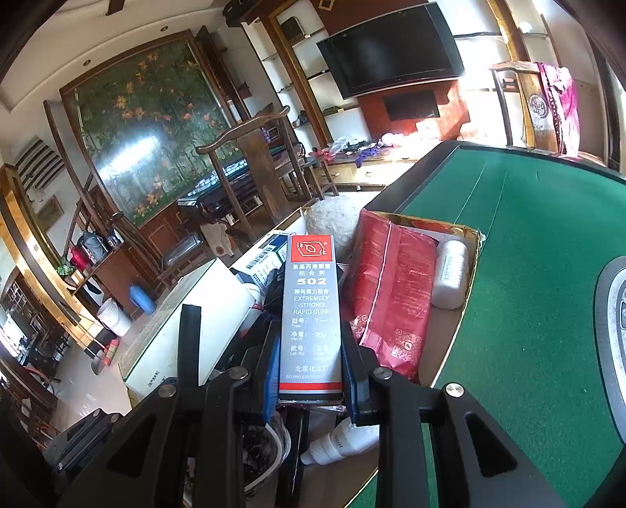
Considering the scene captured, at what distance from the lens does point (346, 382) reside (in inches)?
3.28

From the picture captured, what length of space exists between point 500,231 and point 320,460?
289 millimetres

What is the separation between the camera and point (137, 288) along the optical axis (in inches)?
78.94

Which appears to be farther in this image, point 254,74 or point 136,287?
point 254,74

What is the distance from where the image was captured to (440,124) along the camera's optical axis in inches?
63.69

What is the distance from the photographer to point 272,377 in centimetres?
8.2

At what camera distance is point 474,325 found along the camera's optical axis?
15.8 centimetres

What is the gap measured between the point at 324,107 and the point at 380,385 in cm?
285.1

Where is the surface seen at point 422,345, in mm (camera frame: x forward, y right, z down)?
(138, 73, 52)

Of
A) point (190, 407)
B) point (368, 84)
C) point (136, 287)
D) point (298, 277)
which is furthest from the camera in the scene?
point (136, 287)

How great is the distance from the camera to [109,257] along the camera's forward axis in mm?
1862

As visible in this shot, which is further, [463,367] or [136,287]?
[136,287]

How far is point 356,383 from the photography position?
75mm

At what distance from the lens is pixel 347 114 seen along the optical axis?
7.195ft

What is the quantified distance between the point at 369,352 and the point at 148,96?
3.27 m

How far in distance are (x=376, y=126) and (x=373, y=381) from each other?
255.1 centimetres

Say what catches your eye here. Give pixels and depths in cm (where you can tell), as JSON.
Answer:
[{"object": "grey ball", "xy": [333, 223], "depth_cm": 22.2}, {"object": "white bottle", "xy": [450, 279], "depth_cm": 16.2}, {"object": "green felt table", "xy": [528, 274]}, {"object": "small dropper bottle", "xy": [340, 442], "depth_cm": 10.6}, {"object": "red packet", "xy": [391, 289], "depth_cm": 16.2}]

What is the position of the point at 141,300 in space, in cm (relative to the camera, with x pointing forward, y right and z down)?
(201.2, -172.7, 36.2)
